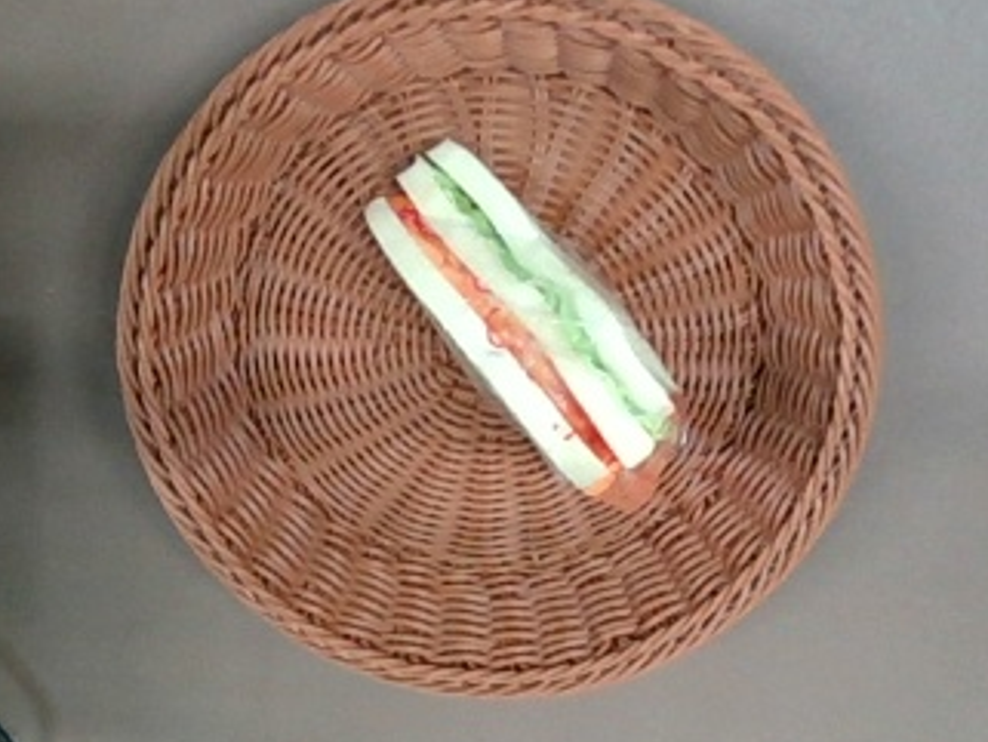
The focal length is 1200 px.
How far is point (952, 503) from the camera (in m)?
0.534
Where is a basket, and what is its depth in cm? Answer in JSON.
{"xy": [327, 460], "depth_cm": 52.4}
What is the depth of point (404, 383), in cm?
50.5
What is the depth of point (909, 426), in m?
0.520
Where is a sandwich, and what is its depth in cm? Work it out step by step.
Position in the image: (555, 346)
Endpoints: (478, 374), (591, 278)
Apparent span = sqrt((591 - 478)**2 + (374 - 278)**2) = 148 px
Real span ~ 5.1 cm
Depth = focal length * real span / apparent span = 1200 * 5.1 / 148 = 41.4 cm
